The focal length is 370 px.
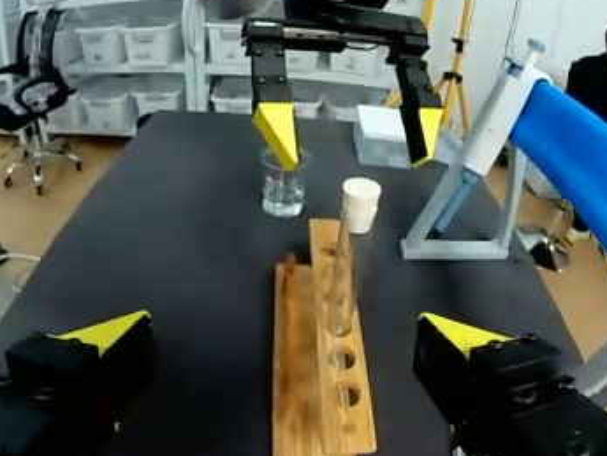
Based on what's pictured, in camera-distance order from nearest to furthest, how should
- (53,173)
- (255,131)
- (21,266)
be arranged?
(255,131), (21,266), (53,173)

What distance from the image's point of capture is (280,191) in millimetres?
494

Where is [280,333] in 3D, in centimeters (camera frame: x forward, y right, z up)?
(36.2, -2.2, -10.6)

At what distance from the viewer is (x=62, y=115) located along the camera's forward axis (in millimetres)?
1968

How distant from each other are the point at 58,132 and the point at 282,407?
2.52 m

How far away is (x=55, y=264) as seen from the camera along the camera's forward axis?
0.40 metres

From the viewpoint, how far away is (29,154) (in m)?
1.93

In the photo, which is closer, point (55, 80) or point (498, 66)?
point (55, 80)

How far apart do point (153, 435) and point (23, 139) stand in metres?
2.65

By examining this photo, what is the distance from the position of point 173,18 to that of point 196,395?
2093 mm

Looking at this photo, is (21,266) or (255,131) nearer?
(255,131)

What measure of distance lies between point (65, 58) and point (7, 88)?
0.53 metres

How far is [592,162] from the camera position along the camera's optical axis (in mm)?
215

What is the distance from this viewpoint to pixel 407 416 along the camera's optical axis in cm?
30.9

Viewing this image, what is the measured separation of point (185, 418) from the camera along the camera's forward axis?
29.0 cm

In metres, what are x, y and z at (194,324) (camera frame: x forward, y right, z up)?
(0.372, -0.113, -0.104)

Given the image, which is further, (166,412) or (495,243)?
(495,243)

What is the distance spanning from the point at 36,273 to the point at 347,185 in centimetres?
41.2

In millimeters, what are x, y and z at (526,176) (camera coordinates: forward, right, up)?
(2177, 1521, 305)

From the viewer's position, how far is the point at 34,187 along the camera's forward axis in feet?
5.55

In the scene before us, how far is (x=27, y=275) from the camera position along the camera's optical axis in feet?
4.10

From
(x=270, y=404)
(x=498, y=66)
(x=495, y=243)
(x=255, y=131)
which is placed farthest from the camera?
(x=498, y=66)

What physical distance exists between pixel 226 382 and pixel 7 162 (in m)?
2.48
